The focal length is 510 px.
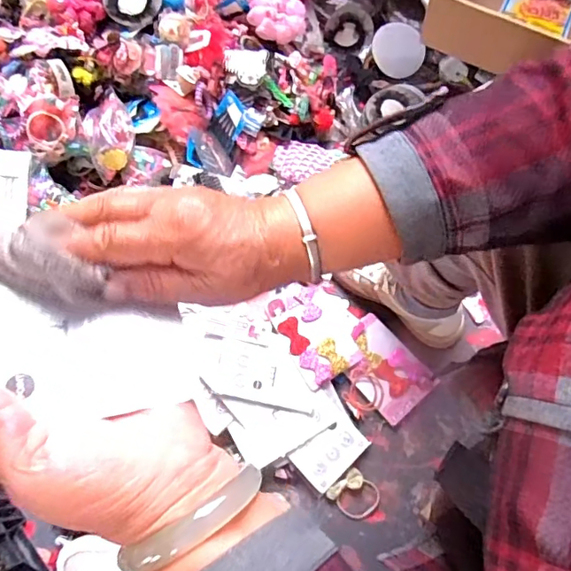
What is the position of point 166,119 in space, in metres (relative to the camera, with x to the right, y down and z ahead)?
(-0.188, -0.263, 0.801)

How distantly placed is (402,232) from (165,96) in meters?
0.630

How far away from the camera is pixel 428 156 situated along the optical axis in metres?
0.292

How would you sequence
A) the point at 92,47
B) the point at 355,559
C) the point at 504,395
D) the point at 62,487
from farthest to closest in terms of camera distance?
the point at 92,47
the point at 355,559
the point at 504,395
the point at 62,487

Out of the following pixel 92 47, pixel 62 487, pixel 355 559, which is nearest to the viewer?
pixel 62 487

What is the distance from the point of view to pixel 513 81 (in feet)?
0.991

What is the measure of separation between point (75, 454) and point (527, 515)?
7.90 inches

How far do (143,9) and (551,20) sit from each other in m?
0.644

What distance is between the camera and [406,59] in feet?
2.904

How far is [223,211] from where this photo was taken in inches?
10.94

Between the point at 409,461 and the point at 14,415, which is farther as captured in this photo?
the point at 409,461

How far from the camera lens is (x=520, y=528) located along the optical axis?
0.779 ft

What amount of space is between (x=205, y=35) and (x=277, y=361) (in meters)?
0.539

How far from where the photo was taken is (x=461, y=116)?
296 mm

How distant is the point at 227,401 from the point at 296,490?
0.157 m

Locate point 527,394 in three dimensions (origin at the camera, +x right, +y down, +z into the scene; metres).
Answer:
(0.116, 0.052, 0.252)

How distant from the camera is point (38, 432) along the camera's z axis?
228 mm

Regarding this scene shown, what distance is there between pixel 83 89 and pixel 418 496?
77.4 cm

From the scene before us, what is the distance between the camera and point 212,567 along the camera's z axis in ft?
0.723

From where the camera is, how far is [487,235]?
0.313 m

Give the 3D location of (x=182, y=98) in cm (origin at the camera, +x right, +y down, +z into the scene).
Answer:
(-16.8, -30.6, 82.6)

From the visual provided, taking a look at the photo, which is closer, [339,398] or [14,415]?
[14,415]

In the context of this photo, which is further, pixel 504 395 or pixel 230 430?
pixel 230 430
